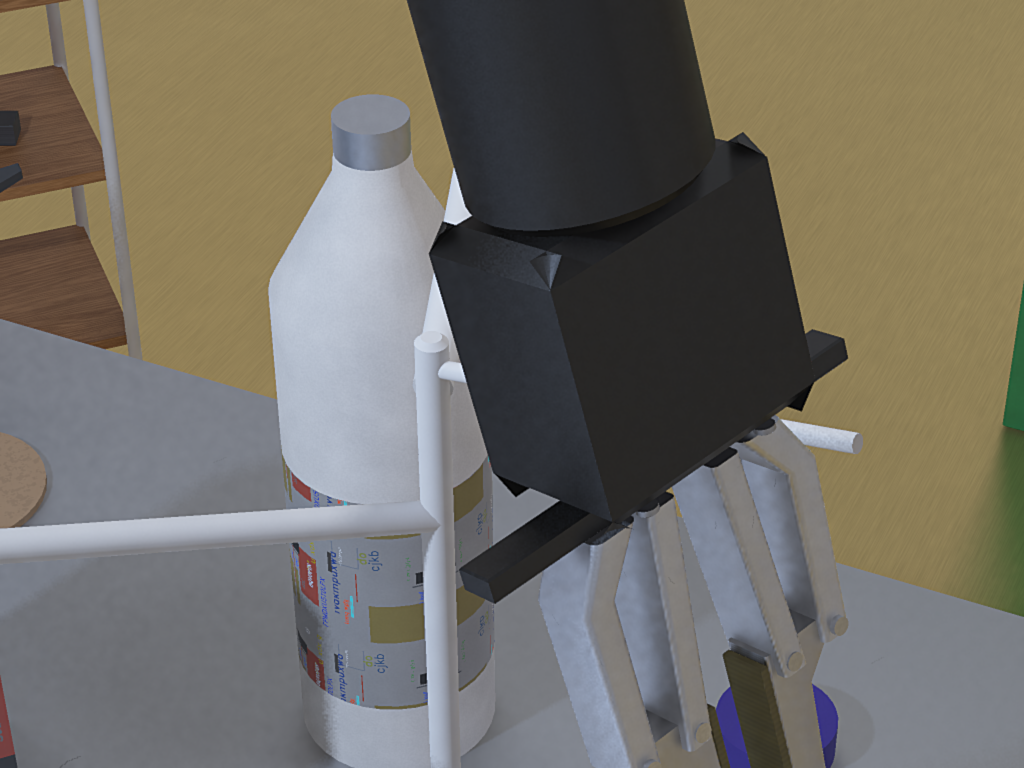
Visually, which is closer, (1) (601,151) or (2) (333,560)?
(1) (601,151)

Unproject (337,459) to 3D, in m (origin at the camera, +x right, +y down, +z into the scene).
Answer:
(-0.070, 0.030, 0.946)

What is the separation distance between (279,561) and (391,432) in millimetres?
249

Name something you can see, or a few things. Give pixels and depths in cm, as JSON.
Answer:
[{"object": "bottle", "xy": [369, 450], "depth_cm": 93.9}]

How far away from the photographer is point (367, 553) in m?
0.972

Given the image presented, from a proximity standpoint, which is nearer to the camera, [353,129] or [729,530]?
[729,530]

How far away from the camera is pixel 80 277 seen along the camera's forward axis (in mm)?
2360

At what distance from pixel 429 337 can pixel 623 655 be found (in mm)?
237

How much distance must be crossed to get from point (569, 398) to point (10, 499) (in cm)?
79.3

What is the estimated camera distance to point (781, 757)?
531 millimetres

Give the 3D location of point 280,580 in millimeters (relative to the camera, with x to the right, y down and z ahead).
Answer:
(-113, 96, 1153)

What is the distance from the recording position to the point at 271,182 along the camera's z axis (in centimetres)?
322.3

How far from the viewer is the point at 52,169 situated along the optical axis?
7.117ft

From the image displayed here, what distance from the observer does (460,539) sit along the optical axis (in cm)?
98.4

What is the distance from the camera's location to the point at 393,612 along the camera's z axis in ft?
3.251

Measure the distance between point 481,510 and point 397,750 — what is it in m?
0.125

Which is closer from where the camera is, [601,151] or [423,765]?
[601,151]

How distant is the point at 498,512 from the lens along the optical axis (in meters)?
1.193
